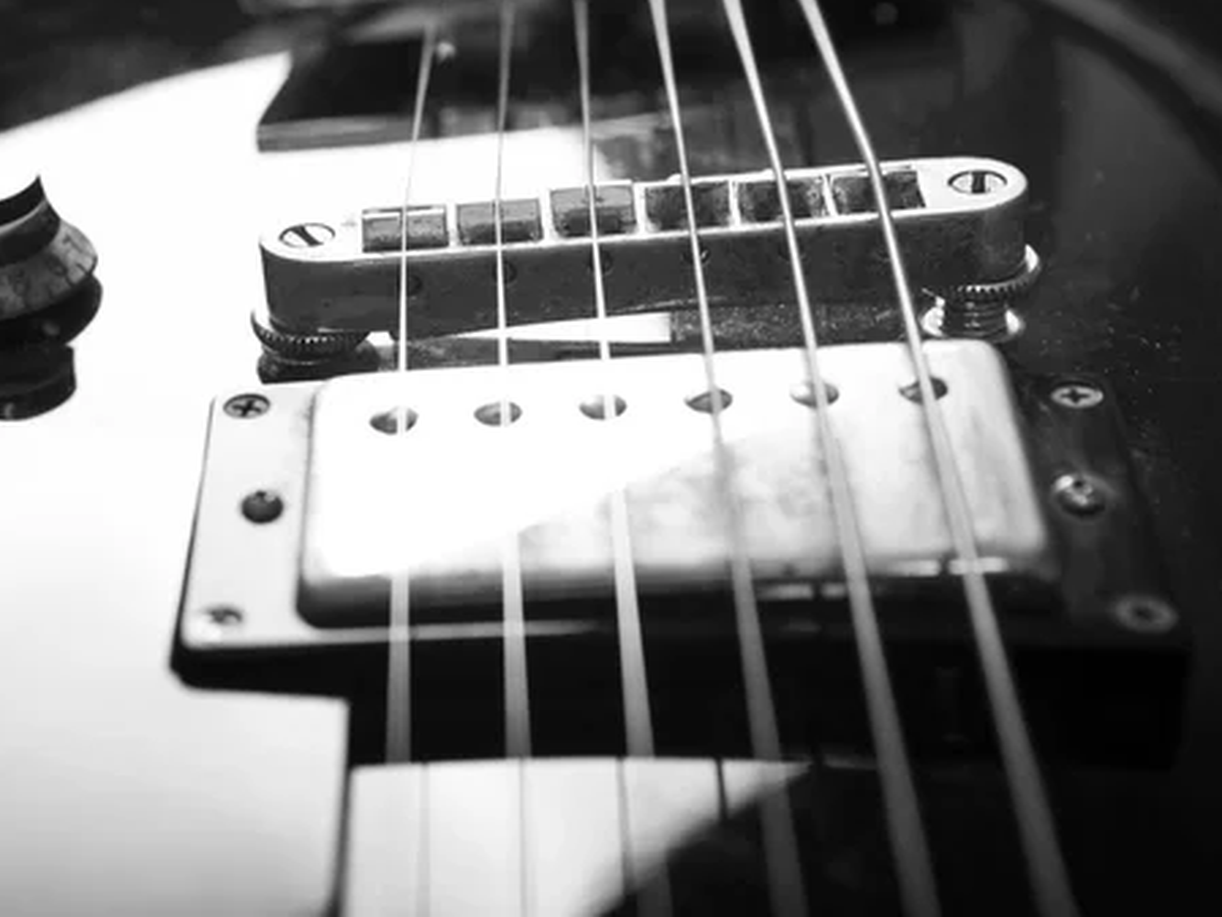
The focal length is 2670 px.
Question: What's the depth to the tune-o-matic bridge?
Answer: ~293 millimeters

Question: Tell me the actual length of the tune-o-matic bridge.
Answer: ~83 millimeters

